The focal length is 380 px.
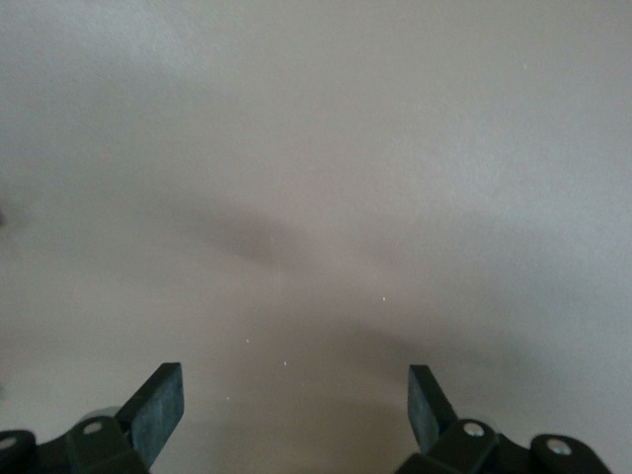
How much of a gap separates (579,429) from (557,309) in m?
0.12

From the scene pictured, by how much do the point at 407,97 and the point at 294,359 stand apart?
0.705 ft

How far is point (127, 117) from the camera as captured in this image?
26.2 centimetres

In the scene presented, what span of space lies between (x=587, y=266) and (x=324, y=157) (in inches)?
8.42

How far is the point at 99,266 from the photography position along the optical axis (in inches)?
11.43

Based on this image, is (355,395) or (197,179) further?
(355,395)

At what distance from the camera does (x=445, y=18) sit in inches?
9.62

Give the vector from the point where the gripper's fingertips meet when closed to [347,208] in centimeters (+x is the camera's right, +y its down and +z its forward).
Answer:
(3.0, -8.6, 11.2)

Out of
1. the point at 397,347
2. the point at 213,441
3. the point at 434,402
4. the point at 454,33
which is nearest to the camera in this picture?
the point at 434,402

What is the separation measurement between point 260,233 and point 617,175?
259mm

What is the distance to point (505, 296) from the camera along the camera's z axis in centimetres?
29.3

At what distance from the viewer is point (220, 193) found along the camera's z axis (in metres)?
0.28

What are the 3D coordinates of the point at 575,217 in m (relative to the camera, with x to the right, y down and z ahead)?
(0.187, -0.017, 0.277)

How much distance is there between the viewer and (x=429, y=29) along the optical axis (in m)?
0.25

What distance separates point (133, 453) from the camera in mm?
90

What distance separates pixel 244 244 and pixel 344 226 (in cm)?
7.5

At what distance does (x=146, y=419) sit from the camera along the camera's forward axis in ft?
0.40

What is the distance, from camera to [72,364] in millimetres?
313

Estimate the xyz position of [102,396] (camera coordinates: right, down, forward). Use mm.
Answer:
(-183, 131, 321)

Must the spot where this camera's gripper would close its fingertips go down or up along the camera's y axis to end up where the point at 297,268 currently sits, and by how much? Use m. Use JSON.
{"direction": "up", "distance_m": 0.042}

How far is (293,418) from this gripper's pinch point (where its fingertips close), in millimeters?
183

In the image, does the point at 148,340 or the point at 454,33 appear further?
the point at 148,340

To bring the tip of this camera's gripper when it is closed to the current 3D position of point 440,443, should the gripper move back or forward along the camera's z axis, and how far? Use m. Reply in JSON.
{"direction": "back", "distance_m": 0.065}

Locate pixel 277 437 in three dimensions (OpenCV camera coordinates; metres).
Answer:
(-0.036, 0.170, 0.329)

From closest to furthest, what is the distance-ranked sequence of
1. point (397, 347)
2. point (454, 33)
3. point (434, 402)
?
1. point (434, 402)
2. point (454, 33)
3. point (397, 347)

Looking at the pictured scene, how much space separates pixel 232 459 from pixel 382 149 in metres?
0.29
